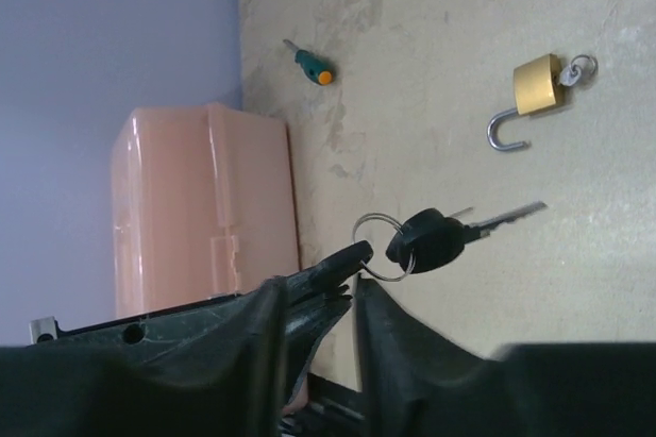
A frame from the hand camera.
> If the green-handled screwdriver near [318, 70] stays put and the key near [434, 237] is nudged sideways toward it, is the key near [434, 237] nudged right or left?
left
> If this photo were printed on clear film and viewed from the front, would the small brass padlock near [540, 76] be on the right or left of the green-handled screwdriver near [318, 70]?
right
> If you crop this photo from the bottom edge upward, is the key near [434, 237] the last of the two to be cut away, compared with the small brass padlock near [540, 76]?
no
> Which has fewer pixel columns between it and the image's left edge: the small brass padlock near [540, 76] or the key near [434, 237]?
the key
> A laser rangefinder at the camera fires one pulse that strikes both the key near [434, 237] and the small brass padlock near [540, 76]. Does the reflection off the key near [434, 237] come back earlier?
yes
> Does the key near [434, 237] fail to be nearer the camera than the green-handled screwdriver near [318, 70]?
no
